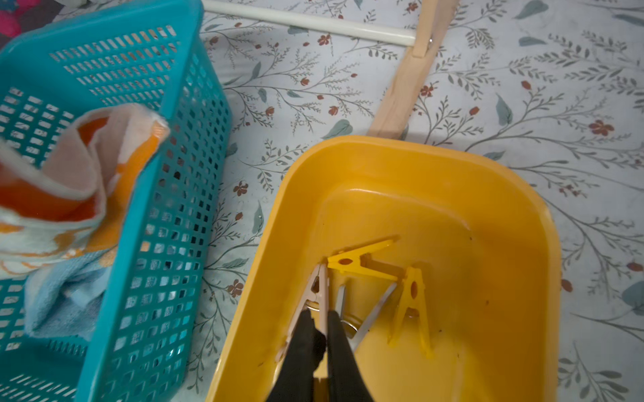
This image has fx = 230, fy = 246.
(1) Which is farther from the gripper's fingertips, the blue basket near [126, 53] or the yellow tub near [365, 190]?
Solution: The blue basket.
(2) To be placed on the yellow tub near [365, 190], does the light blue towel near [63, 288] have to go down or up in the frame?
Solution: Up.
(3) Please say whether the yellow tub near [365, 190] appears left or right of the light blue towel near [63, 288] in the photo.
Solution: Right.
